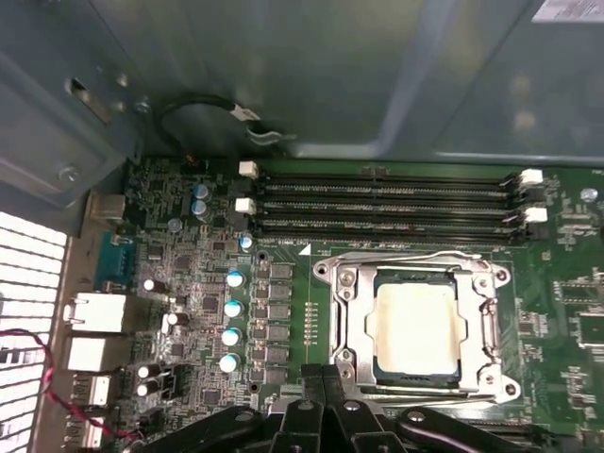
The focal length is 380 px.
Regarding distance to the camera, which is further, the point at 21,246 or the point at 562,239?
the point at 562,239

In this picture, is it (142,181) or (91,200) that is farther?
(142,181)

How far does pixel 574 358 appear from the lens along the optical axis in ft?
0.608

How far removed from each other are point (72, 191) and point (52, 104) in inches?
1.70

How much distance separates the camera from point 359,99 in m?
0.163

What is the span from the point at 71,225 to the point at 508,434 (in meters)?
0.225

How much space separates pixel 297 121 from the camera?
0.600 ft

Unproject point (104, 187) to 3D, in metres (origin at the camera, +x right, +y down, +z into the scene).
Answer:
(-0.100, -0.022, 0.190)

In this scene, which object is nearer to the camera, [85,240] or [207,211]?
[85,240]

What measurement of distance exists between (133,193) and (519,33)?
19.1 cm

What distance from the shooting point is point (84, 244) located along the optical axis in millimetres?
179

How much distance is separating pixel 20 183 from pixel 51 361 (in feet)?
0.253

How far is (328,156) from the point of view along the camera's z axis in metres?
0.215

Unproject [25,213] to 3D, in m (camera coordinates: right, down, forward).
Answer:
(-0.106, -0.006, 0.143)

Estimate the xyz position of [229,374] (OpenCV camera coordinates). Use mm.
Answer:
(-35, 72, 187)

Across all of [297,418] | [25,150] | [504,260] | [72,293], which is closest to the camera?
[297,418]

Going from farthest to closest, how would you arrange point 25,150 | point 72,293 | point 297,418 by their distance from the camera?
point 72,293
point 25,150
point 297,418

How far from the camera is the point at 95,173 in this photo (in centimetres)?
15.6

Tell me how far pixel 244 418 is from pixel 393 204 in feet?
0.450

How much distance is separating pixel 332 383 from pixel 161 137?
0.431ft

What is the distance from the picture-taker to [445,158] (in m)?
0.207

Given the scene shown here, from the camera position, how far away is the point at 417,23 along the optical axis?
11.9cm

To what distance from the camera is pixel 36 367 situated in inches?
5.93
